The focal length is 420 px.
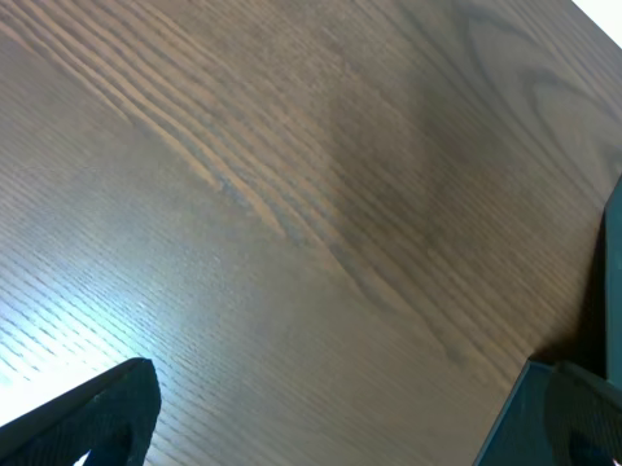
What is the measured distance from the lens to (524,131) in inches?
14.33

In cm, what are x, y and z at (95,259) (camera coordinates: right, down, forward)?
(-14.7, 1.8, 30.0)

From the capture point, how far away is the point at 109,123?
0.308 meters

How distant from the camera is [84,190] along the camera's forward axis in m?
0.302

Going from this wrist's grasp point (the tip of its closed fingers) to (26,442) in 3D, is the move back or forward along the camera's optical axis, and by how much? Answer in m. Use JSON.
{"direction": "back", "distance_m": 0.031}

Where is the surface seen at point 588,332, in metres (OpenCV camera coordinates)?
(0.254, 0.091, 0.361)

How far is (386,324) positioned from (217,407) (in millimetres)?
139

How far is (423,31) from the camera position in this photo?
0.355 meters

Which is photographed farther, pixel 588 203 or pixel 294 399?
pixel 588 203

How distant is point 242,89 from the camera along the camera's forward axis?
325 mm

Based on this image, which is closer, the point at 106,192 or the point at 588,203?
the point at 106,192

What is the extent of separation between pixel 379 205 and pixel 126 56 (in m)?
0.215

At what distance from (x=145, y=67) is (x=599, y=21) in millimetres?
418

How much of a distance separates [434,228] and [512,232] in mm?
75

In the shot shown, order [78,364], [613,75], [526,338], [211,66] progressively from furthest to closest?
[613,75] → [526,338] → [211,66] → [78,364]

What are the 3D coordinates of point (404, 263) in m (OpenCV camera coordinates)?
(0.077, 0.025, 0.336)

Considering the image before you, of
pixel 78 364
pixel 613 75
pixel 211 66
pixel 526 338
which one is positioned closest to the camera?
pixel 78 364

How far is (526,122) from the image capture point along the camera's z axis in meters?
0.365

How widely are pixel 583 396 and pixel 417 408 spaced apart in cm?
28.0

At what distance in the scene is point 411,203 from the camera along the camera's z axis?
0.341m

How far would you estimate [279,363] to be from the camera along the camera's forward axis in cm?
31.6

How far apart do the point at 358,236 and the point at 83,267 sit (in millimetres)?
195

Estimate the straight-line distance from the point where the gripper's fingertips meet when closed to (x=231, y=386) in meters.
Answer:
0.236

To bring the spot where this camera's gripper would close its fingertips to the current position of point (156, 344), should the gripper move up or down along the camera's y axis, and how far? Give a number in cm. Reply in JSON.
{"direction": "down", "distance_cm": 4.4}

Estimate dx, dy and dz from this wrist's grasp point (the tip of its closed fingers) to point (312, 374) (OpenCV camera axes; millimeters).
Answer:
(-6, 73, 224)

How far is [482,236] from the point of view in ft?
1.147

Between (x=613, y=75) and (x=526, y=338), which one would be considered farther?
(x=613, y=75)
